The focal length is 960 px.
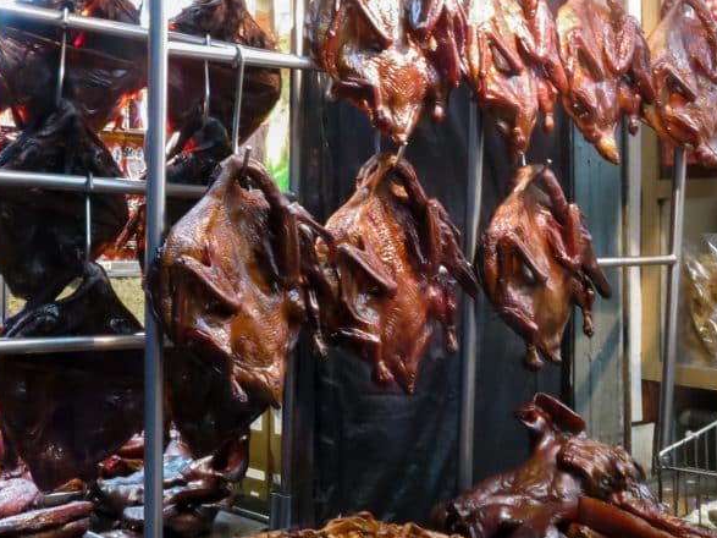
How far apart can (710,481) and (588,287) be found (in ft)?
2.68

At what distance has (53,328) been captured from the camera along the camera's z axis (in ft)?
6.61

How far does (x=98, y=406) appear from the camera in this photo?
2102 mm

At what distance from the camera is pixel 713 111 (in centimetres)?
287

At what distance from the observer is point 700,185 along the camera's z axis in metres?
3.28

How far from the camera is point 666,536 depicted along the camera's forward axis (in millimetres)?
1915

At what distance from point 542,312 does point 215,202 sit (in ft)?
3.20

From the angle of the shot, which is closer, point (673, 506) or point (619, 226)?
point (673, 506)

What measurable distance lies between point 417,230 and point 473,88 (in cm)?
39

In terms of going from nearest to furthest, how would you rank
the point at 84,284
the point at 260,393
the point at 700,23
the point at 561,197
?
the point at 260,393 < the point at 84,284 < the point at 561,197 < the point at 700,23

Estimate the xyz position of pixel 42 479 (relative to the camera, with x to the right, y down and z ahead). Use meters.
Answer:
(-0.70, 0.47, 2.09)

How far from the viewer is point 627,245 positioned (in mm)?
3234

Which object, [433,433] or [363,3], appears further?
[433,433]

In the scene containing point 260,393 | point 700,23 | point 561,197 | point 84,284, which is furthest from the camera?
point 700,23

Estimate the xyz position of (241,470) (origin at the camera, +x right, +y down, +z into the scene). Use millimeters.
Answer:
(-299, 509, 2446)

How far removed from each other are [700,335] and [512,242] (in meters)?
1.31

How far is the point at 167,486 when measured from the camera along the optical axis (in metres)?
2.29

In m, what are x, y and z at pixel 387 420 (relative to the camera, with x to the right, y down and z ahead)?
(0.07, 0.40, 2.59)

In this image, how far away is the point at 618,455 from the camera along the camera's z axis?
2219 mm

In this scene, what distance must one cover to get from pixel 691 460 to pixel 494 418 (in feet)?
2.53

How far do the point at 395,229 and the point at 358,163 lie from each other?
500 mm

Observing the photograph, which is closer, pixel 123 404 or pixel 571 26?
pixel 123 404

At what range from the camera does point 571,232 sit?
2.43m
